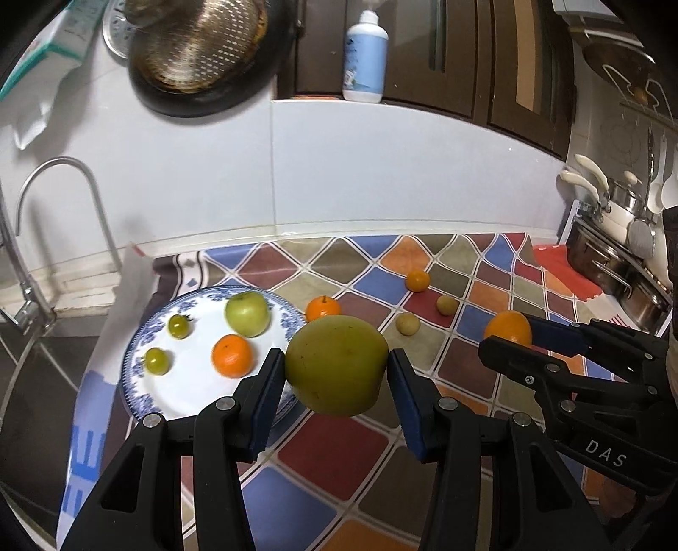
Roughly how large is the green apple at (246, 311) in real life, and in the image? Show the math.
Physical span ≈ 4.9 cm
Edges: (238, 293), (257, 335)
Span in pixels = √((257 - 238)² + (335 - 293)²) = 46 px
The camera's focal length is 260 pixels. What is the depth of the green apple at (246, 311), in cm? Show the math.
Distance = focal length × physical span / span in pixels = 260 × 4.9 / 46 = 27.7 cm
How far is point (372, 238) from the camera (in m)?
0.40
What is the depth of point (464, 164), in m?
0.38
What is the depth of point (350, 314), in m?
0.32
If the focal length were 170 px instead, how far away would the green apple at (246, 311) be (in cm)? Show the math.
Distance = focal length × physical span / span in pixels = 170 × 4.9 / 46 = 18.1 cm
